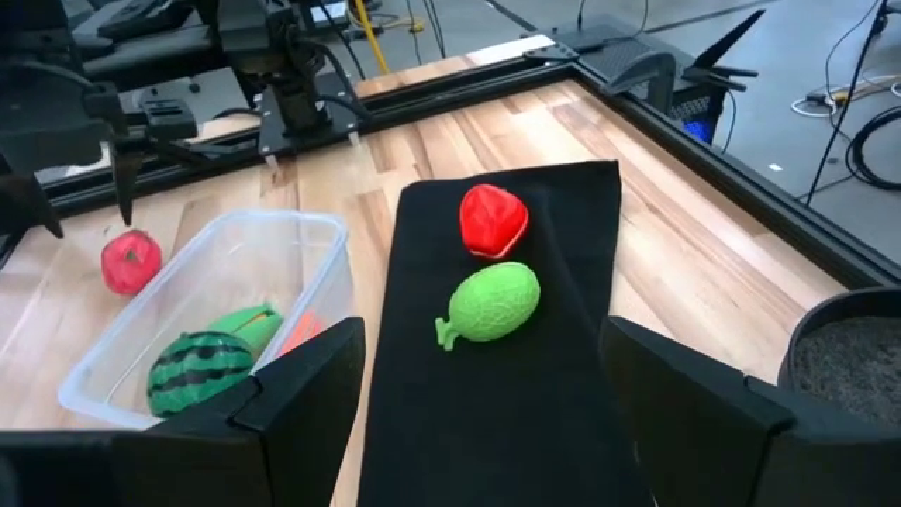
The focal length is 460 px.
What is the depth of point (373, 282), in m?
0.397
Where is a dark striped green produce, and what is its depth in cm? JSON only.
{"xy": [204, 364], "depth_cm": 26.0}
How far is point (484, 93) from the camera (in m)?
0.612
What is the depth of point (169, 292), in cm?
31.5
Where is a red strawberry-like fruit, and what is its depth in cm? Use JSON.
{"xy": [493, 210], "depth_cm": 37.3}
